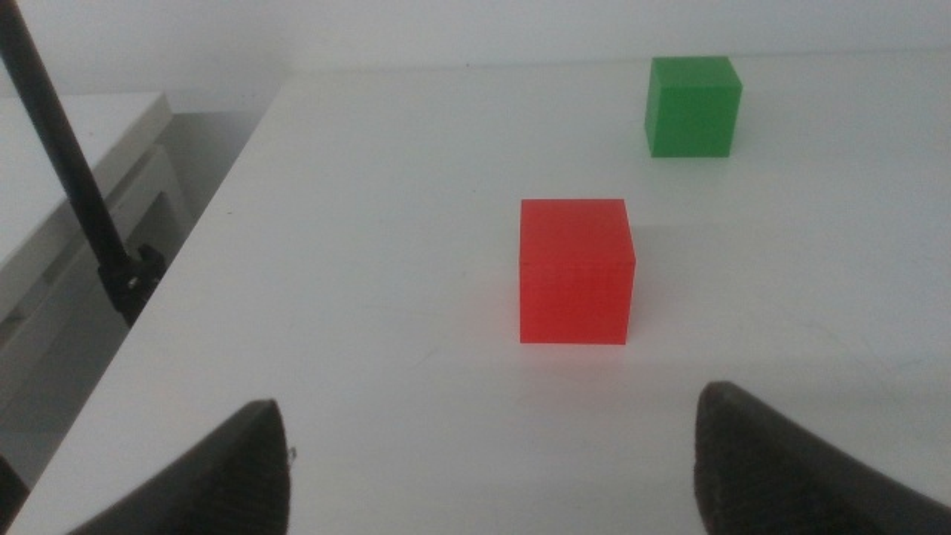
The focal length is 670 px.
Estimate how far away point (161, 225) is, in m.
0.607
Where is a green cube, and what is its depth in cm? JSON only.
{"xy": [694, 89], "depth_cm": 42.2}
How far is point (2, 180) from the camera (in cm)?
46.5
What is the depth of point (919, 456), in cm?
25.6
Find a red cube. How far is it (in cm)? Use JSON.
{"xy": [575, 254], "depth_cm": 29.1}
